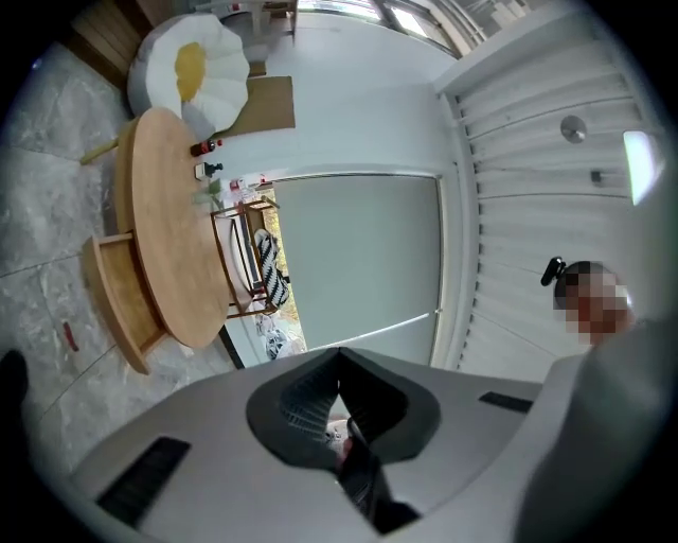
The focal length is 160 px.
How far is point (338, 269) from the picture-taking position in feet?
5.008

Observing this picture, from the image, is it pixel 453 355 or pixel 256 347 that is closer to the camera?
pixel 256 347

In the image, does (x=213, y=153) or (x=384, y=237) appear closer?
(x=213, y=153)

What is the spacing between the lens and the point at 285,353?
1.422 m

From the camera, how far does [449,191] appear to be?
1489 mm

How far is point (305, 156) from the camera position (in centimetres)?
107.1

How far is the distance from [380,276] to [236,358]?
5.642 feet

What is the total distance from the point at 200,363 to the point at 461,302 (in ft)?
9.178

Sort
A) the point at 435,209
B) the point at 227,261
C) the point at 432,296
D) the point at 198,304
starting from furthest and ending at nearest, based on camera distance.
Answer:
the point at 432,296 → the point at 435,209 → the point at 227,261 → the point at 198,304

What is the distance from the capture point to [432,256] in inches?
68.16

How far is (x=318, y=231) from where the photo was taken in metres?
1.406

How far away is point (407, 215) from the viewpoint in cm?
155.4

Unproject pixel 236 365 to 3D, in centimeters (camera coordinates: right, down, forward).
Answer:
(-104.9, 98.1, 136.2)

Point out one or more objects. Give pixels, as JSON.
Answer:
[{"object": "table", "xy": [159, 212]}]

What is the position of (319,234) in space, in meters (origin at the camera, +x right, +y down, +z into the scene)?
(-0.165, -0.327, 1.415)

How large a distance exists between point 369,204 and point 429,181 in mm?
825

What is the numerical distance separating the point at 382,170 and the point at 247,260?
1.475m

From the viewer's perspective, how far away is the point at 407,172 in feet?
4.648
